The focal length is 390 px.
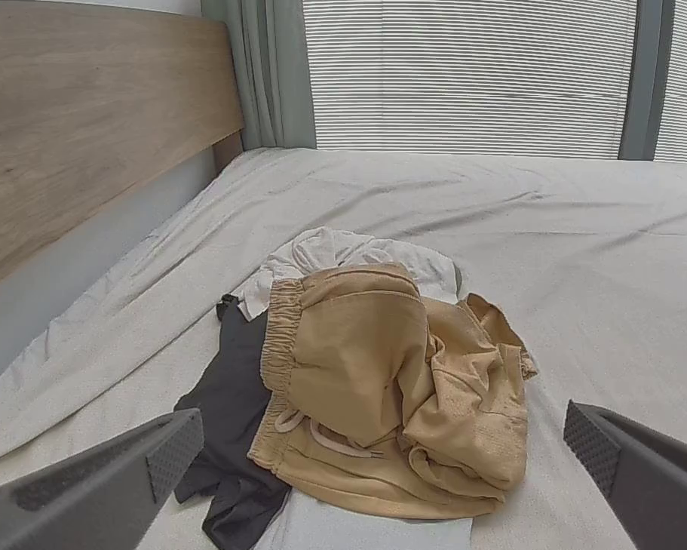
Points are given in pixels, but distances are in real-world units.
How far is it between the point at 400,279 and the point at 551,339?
0.294 m

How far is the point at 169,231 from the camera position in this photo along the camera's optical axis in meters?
0.803

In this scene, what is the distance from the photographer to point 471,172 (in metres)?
1.118

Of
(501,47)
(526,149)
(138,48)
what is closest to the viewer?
(138,48)

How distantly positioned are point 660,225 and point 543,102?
794 millimetres

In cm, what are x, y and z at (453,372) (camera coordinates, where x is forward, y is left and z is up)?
(36.8, -10.5, -9.6)

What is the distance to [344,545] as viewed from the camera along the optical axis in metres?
0.277

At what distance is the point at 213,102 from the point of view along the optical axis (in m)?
1.134

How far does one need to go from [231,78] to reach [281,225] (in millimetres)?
772

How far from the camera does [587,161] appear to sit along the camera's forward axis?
4.046ft

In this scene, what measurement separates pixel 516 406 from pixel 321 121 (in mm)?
1314

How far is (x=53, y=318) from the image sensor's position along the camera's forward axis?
58.9 centimetres

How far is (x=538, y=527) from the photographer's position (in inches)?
11.61

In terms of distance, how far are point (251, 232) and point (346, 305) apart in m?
0.515

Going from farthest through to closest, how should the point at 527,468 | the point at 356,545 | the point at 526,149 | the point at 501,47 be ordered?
1. the point at 526,149
2. the point at 501,47
3. the point at 527,468
4. the point at 356,545

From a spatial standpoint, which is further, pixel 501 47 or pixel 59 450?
pixel 501 47

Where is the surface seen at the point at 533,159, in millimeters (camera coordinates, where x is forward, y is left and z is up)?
(1256, -680, 402)

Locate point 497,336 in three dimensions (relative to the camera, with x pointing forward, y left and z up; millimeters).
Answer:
(469, -191, -81)

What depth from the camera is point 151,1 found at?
2.747ft

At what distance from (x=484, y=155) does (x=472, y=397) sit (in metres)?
1.168

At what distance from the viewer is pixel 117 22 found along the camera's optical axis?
659mm

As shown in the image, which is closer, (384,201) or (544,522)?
(544,522)

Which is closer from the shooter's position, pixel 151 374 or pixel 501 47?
pixel 151 374
